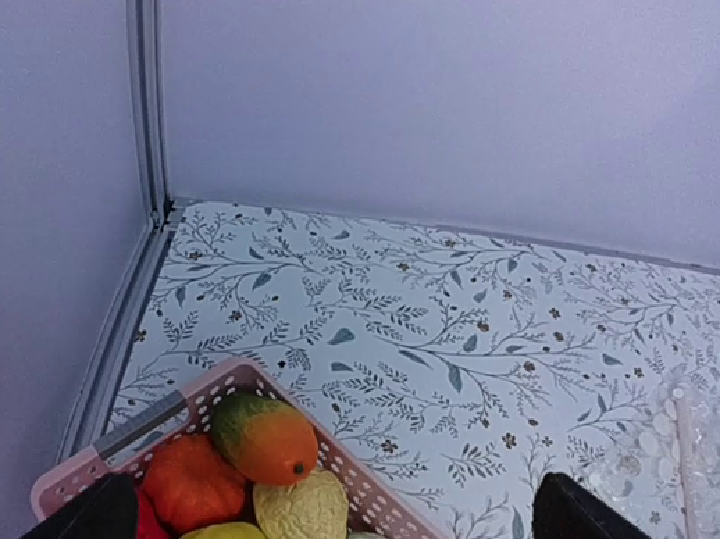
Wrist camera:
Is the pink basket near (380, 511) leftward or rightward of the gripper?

right

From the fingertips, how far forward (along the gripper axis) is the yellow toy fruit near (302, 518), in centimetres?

13.3

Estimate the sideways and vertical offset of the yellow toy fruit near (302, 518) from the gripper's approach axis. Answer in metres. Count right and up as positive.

[-0.022, -0.203]

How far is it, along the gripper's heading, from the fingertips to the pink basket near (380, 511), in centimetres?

15.1

